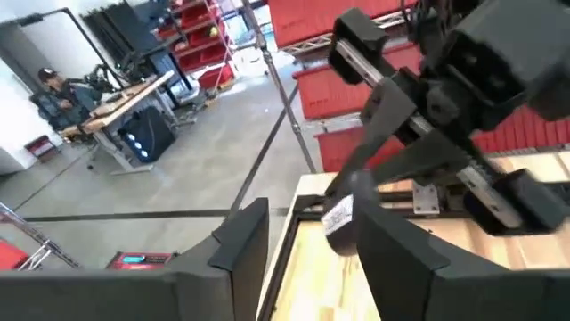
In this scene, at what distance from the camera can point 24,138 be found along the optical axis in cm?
412.6

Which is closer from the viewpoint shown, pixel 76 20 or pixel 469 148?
pixel 469 148

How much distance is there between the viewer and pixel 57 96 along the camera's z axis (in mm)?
3348

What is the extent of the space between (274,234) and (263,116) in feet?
6.531

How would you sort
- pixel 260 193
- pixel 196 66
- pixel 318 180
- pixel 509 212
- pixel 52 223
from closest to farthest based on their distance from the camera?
pixel 509 212 < pixel 318 180 < pixel 260 193 < pixel 52 223 < pixel 196 66

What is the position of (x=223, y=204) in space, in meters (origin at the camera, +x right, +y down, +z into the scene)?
(-0.511, 0.327, 2.306)

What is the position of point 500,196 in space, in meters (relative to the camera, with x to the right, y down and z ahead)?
(0.157, 0.024, 0.210)

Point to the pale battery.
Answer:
(339, 217)

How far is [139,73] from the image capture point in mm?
3851

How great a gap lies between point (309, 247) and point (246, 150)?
2321 mm

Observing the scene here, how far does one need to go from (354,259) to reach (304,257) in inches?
4.63

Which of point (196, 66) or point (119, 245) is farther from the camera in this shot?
point (196, 66)

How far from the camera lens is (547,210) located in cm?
19.6

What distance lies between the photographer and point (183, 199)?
2591 mm

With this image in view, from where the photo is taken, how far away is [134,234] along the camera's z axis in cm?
238.8

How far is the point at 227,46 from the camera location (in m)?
4.510

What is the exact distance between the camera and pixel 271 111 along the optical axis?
3538 mm

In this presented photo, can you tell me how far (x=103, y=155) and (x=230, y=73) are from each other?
2.286m
